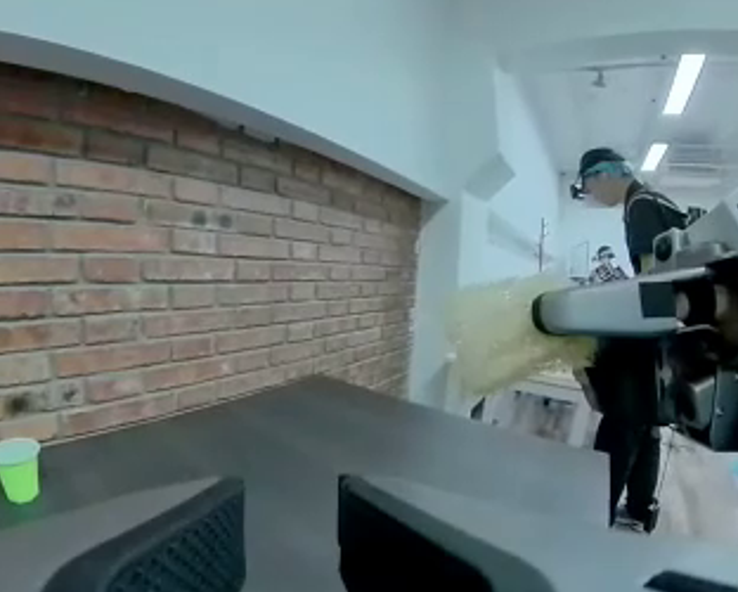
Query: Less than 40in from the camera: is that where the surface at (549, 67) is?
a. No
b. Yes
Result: a
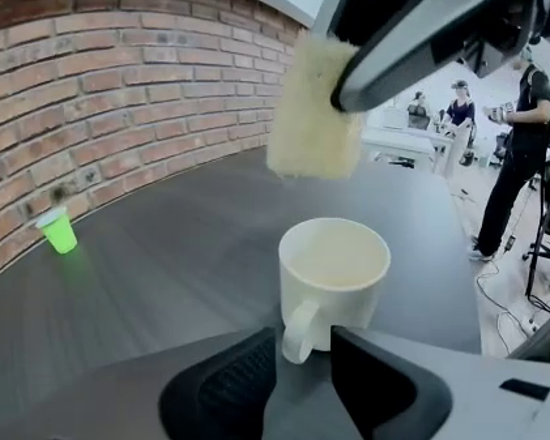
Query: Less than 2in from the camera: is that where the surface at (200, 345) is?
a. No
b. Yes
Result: a
